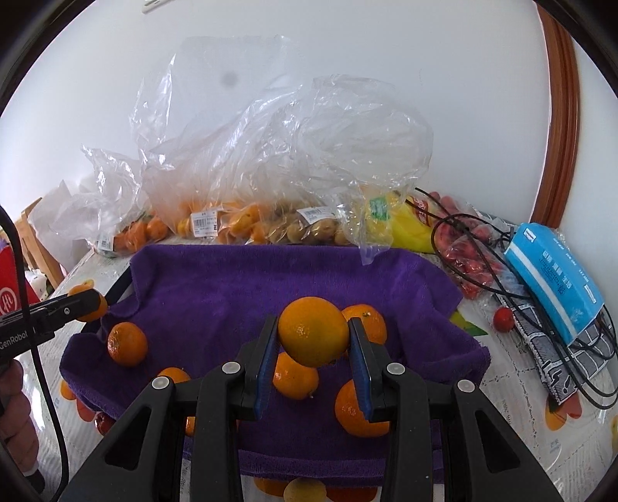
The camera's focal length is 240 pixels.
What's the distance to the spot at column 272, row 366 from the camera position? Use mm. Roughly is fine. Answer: About 89 mm from the camera.
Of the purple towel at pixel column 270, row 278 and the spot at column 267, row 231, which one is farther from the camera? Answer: The spot at column 267, row 231 is farther.
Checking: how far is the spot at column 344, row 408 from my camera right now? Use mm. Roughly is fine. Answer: Somewhere near 123 mm.
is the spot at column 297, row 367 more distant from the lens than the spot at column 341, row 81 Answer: yes
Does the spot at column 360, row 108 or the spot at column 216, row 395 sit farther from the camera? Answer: It's the spot at column 360, row 108.
